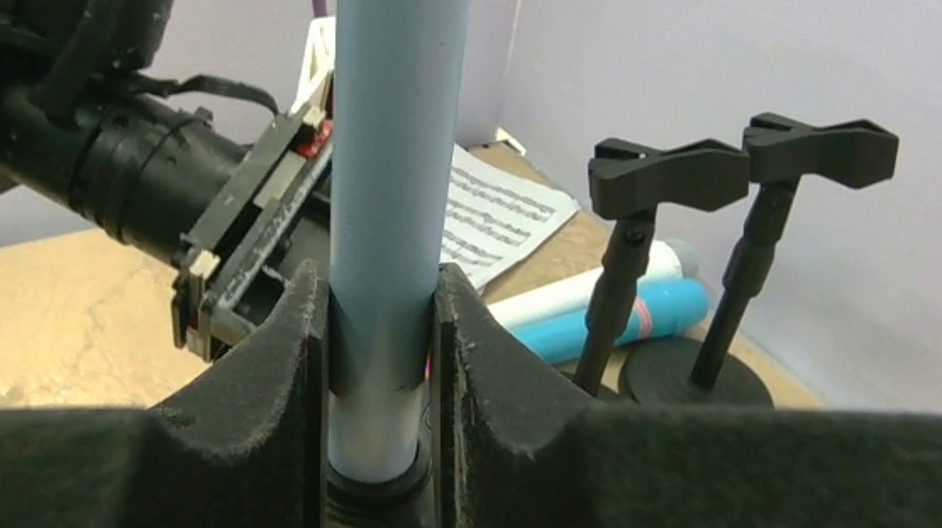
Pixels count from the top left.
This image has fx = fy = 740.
Input: What's the sideways correction so the jaws line up with the black clamp knob located at (693, 175)?
Output: Right 15.8 centimeters
Input: The black clamp knob located at (693, 175) — depth?
Output: About 38.0 centimeters
